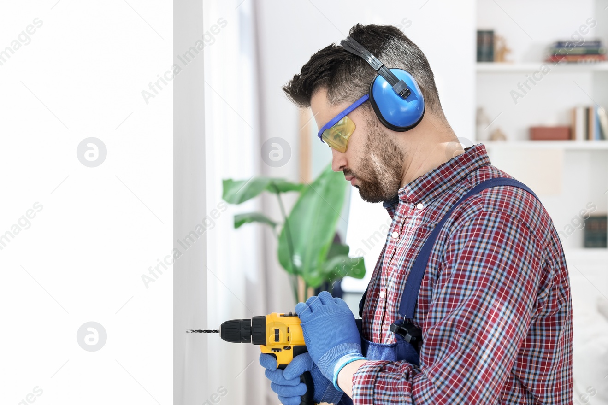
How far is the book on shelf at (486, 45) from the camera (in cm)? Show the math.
Endpoints: (485, 30), (485, 62)
Real size: about 24.4 cm
Size in pixels = 62 - 30 = 32 px
Focal length: about 550 px
Distance from the camera = focal length * real size / size in pixels = 550 * 24.4 / 32 = 419.4 cm
